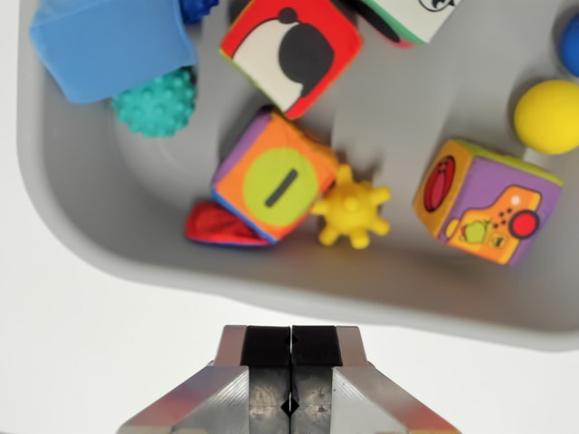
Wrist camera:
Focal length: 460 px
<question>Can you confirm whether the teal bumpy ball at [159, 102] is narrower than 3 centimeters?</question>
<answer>nope</answer>
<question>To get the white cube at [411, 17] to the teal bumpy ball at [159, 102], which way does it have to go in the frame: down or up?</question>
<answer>down</answer>
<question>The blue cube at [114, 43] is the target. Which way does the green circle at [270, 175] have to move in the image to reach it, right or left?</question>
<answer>left</answer>
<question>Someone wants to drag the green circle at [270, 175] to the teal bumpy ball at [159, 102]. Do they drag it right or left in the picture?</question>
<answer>left</answer>
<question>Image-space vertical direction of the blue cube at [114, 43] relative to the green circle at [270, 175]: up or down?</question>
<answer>up</answer>
